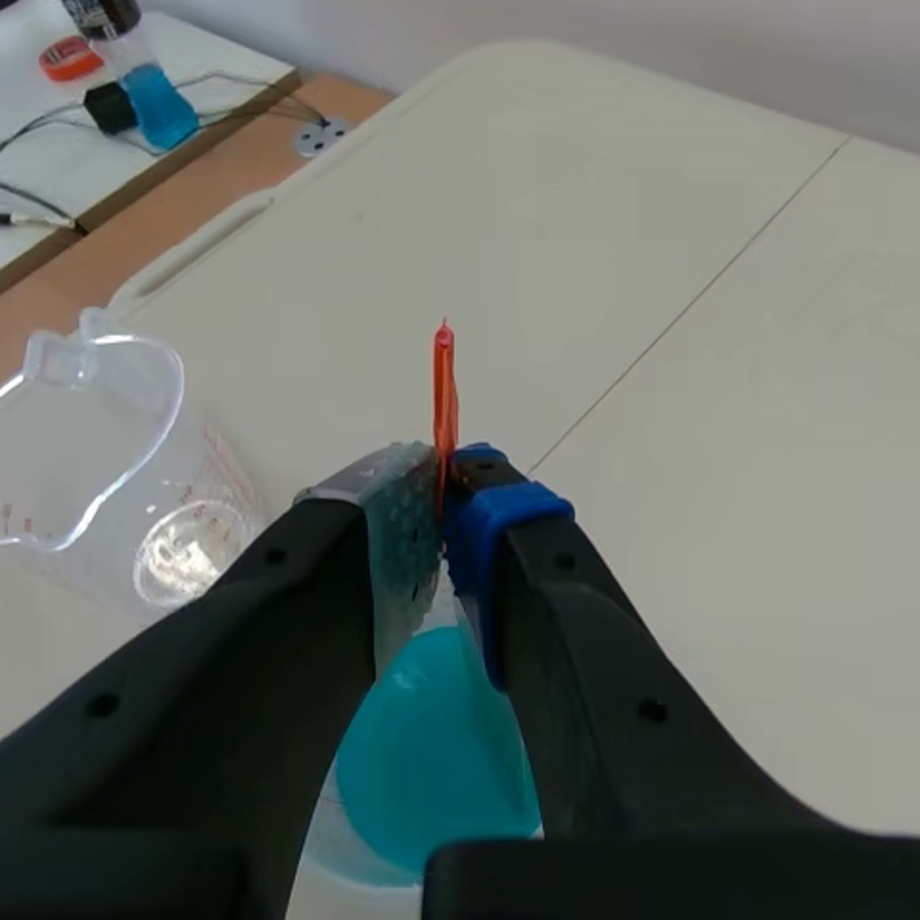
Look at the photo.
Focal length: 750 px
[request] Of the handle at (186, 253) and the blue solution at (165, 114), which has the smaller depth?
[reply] It looks like the handle is nearer.
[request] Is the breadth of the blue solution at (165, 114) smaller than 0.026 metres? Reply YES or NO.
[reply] NO
